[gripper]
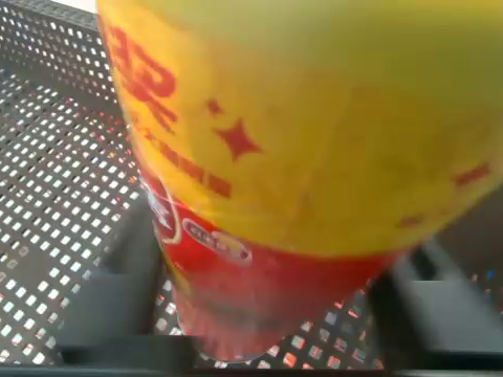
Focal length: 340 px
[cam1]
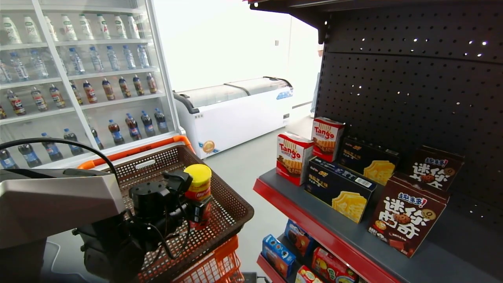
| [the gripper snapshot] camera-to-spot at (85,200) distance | 263 mm |
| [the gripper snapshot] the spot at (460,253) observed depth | 214 mm |
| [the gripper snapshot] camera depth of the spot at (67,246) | 244 mm |
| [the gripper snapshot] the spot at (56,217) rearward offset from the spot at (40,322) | 38 mm |
